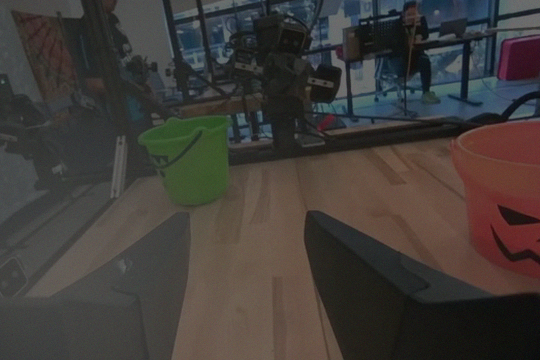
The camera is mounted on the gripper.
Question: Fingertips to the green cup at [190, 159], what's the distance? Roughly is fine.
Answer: 44 centimetres.

